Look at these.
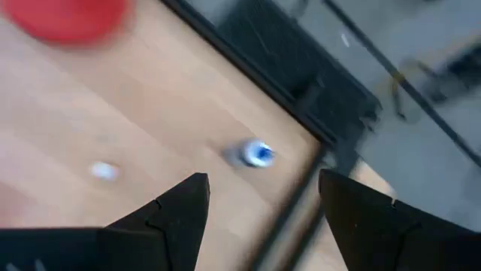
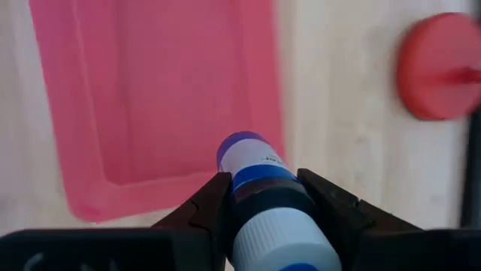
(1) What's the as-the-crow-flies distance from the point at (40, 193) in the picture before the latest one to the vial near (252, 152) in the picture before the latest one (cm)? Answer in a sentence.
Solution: As the crow flies, the point at (40, 193) in the picture before the latest one to the vial near (252, 152) in the picture before the latest one is 25.7 cm.
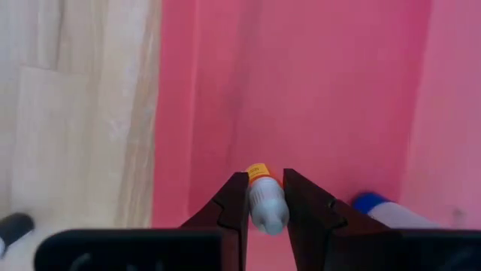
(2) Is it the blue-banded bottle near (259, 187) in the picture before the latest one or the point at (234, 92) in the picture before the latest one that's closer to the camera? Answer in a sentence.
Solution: When the blue-banded bottle near (259, 187) in the picture before the latest one and the point at (234, 92) in the picture before the latest one are compared by distance to the camera, the closer is the blue-banded bottle near (259, 187) in the picture before the latest one.
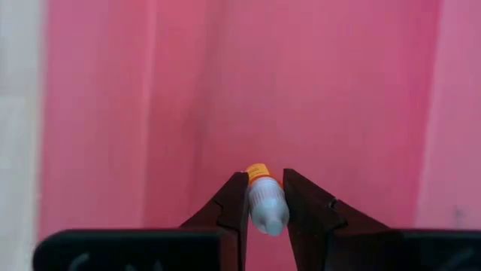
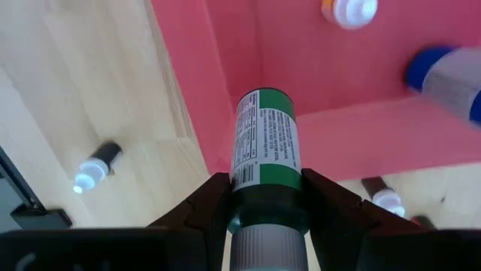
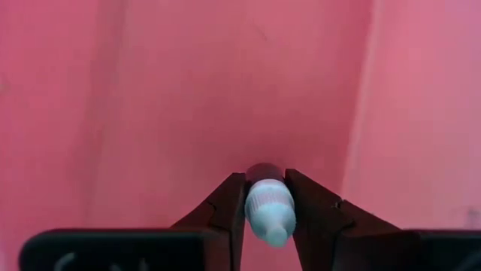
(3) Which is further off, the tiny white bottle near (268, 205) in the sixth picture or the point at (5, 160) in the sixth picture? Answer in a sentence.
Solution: From the camera's viewpoint, the farther of the tiny white bottle near (268, 205) in the sixth picture and the point at (5, 160) in the sixth picture is the point at (5, 160) in the sixth picture.
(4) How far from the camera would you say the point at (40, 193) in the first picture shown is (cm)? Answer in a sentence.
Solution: From the lens, the point at (40, 193) in the first picture shown is about 28.6 cm away.
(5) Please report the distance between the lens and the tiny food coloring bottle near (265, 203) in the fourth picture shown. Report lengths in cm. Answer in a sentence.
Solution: In camera coordinates, the tiny food coloring bottle near (265, 203) in the fourth picture shown has a depth of 8.3 cm.
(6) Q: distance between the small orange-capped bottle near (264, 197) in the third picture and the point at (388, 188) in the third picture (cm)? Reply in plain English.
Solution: Straight-line distance, the small orange-capped bottle near (264, 197) in the third picture to the point at (388, 188) in the third picture: 15.1 cm.
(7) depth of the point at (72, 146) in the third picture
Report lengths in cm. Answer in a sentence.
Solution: Measured from the camera, the point at (72, 146) in the third picture is 16.2 cm away.
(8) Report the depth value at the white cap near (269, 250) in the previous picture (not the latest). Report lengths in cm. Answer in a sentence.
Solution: The distance from the camera to the white cap near (269, 250) in the previous picture (not the latest) is 7.2 cm.
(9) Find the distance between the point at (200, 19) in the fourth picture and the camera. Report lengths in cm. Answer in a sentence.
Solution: The camera depth at the point at (200, 19) in the fourth picture is 13.5 cm.
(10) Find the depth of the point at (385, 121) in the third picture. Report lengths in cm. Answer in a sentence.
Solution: Relative to the camera, the point at (385, 121) in the third picture sits at a depth of 18.2 cm.
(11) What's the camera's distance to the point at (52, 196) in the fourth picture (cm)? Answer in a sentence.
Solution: The camera depth at the point at (52, 196) in the fourth picture is 13.5 cm.
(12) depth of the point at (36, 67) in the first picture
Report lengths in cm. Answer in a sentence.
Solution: Seen from the camera, the point at (36, 67) in the first picture lies at a depth of 29.1 cm.
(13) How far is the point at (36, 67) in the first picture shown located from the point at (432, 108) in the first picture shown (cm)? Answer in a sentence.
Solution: The 3D distance between the point at (36, 67) in the first picture shown and the point at (432, 108) in the first picture shown comes to 187.1 cm.
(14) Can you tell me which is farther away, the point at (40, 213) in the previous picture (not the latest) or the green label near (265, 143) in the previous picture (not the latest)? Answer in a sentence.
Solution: Between the point at (40, 213) in the previous picture (not the latest) and the green label near (265, 143) in the previous picture (not the latest), the object deeper in the scene is the point at (40, 213) in the previous picture (not the latest).
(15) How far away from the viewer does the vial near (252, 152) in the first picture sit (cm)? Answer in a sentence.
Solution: The z-distance from the camera to the vial near (252, 152) in the first picture is 31.1 cm.
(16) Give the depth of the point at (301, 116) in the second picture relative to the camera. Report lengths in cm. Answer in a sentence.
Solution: From the lens, the point at (301, 116) in the second picture is about 30.5 cm away.
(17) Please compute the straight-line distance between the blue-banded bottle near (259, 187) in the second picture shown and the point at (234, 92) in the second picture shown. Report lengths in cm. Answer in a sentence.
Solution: The distance from the blue-banded bottle near (259, 187) in the second picture shown to the point at (234, 92) in the second picture shown is 21.2 cm.
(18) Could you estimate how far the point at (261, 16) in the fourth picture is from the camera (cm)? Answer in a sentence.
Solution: The depth of the point at (261, 16) in the fourth picture is 13.7 cm.
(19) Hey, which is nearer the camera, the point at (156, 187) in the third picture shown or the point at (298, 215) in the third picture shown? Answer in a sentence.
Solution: Of the point at (156, 187) in the third picture shown and the point at (298, 215) in the third picture shown, the one in front from the camera's view is the point at (298, 215) in the third picture shown.
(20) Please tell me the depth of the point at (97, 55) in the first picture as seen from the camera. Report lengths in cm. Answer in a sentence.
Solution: The point at (97, 55) in the first picture lies at roughly 31.4 cm from the camera.
